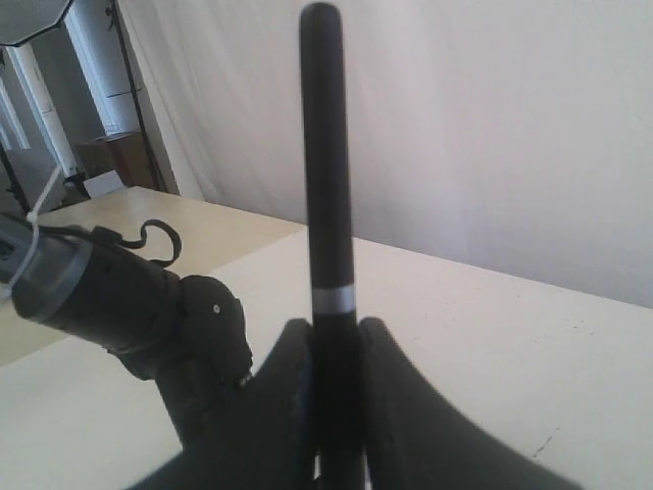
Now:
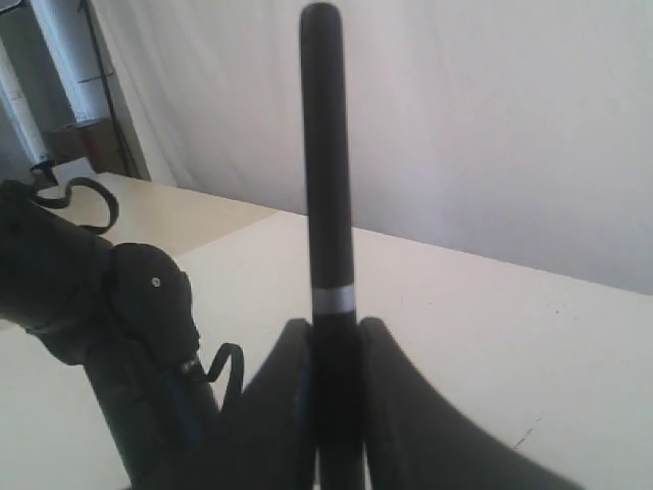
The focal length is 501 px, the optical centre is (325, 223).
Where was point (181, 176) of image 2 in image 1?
[208, 190]
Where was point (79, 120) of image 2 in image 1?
[108, 134]
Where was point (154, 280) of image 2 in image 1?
[215, 307]
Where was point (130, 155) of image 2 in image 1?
[158, 169]
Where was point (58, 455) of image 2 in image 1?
[112, 458]
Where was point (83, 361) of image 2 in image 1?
[155, 377]
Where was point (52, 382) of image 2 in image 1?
[101, 390]
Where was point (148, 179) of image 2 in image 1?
[177, 193]
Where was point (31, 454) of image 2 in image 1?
[86, 457]
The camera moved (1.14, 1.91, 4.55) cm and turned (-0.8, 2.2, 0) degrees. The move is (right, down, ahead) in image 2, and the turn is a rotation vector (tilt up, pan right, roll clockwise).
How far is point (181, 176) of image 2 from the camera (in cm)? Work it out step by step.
Same point in image 1: (208, 190)
Lens distortion: small
Without the rotation = (208, 190) rotated by (0.8, -2.2, 0) degrees = (187, 183)
Shift in y = 183 - 176 = 7 px, too small to triangulate
Depth by eye ≈ 195.5 cm
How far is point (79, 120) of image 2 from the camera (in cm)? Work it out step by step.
Same point in image 1: (108, 134)
Lens distortion: small
Without the rotation = (108, 134) rotated by (0.8, -2.2, 0) degrees = (84, 125)
Shift in x = 84 - 79 = 5 px, too small to triangulate
Depth by eye ≈ 318.9 cm
